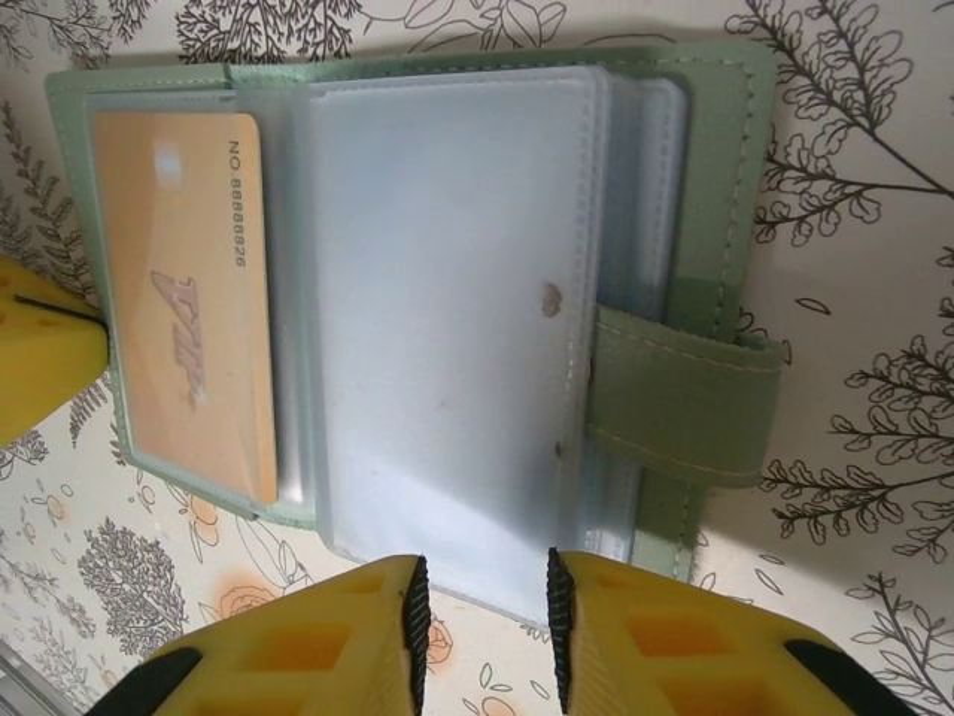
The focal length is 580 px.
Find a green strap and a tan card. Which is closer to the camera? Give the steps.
Green strap: pixel (680, 402), depth: about 8.9 cm
Tan card: pixel (181, 175), depth: about 12.4 cm
Comparison: 8.9 < 12.4
Closer: green strap
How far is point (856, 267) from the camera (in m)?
0.083
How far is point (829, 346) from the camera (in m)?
0.088
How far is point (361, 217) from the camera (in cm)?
10.6
